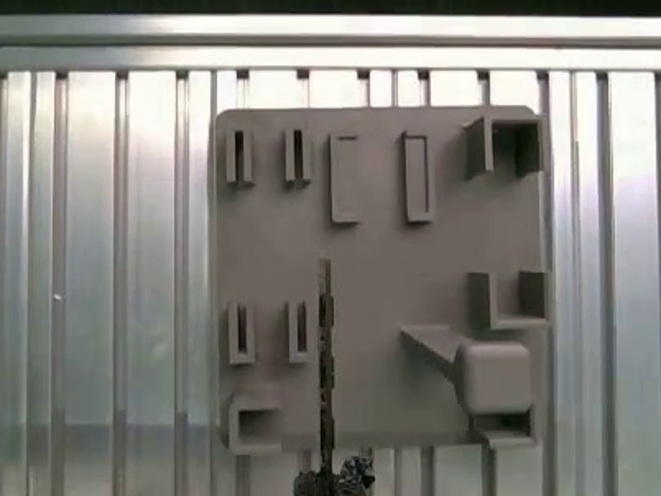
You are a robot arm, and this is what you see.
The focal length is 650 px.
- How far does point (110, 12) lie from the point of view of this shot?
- 120.7cm
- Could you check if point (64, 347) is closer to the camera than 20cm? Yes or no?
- no
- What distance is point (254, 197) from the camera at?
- 41.5cm
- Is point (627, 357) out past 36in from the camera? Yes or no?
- no
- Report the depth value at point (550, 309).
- 39.0cm
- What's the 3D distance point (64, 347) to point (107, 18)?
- 21.6cm
